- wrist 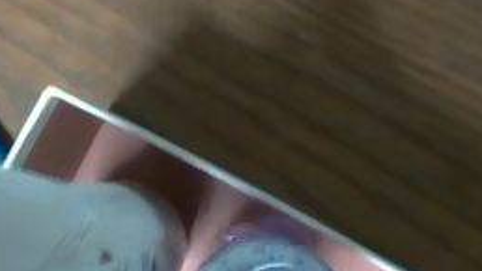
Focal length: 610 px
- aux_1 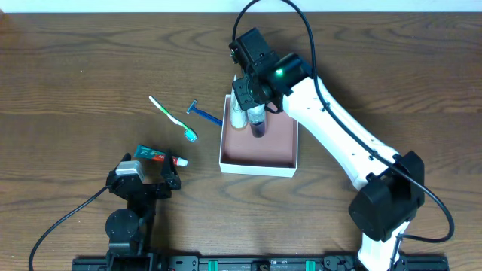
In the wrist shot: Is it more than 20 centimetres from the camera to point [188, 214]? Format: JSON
{"value": true}
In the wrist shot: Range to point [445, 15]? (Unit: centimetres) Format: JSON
{"value_cm": 26.7}
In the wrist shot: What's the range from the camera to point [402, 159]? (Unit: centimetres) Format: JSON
{"value_cm": 26.4}
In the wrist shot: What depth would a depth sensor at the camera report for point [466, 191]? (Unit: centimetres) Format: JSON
{"value_cm": 26.4}
